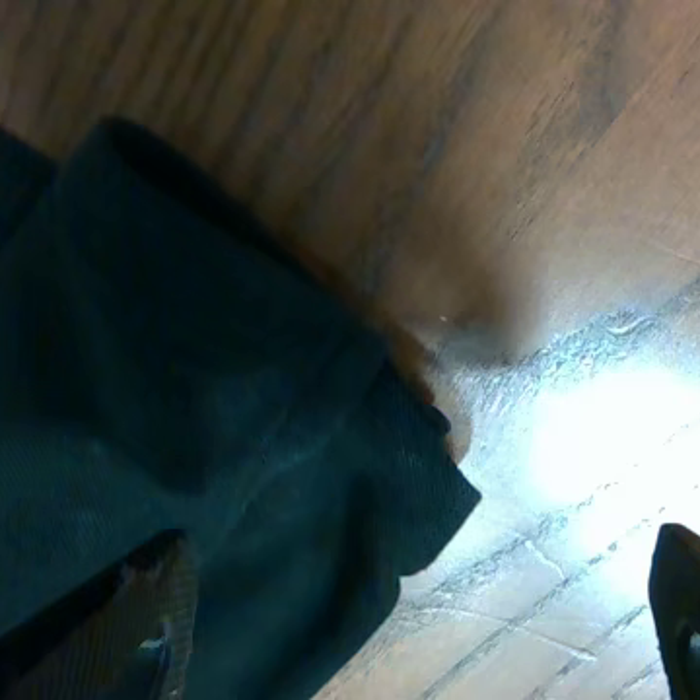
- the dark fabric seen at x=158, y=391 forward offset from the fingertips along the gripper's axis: 3.8 centimeters
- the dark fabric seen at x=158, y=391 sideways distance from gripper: left: 5.2 centimeters
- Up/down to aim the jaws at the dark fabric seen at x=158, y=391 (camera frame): up
